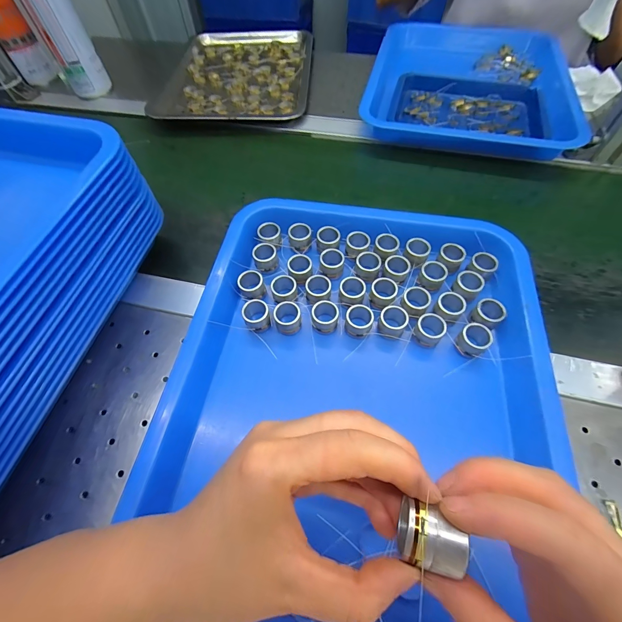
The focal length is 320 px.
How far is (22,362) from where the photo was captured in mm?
222

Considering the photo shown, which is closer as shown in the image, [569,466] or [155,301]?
[569,466]

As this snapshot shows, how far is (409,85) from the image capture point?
1.693ft

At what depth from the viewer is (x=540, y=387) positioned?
0.802ft

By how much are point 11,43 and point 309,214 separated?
2.002 ft

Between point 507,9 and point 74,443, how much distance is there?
98.2 centimetres

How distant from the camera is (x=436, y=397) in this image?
11.47 inches

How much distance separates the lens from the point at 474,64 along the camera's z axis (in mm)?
570

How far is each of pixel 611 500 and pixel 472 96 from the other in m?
0.552

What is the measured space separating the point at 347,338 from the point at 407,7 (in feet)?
2.592

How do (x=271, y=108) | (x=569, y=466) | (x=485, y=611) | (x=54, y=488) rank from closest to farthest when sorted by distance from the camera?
(x=485, y=611)
(x=569, y=466)
(x=54, y=488)
(x=271, y=108)

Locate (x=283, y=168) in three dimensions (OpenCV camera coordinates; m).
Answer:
(-0.039, -0.203, 0.453)

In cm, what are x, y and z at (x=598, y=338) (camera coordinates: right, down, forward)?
(27.3, 2.7, 30.2)

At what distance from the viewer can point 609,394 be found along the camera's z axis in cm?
27.4

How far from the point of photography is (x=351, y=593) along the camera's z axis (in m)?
0.118

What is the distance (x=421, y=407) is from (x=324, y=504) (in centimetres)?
12.2

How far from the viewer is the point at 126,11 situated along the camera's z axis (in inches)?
54.73

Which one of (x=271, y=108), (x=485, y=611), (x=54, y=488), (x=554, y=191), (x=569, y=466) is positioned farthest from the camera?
(x=271, y=108)

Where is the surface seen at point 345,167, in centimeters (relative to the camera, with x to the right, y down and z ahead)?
(4.9, -20.1, 44.6)

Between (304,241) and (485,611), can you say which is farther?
(304,241)

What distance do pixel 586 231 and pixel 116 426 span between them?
548mm

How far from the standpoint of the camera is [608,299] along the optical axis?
1.067 feet

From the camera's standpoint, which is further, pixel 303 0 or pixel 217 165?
pixel 303 0
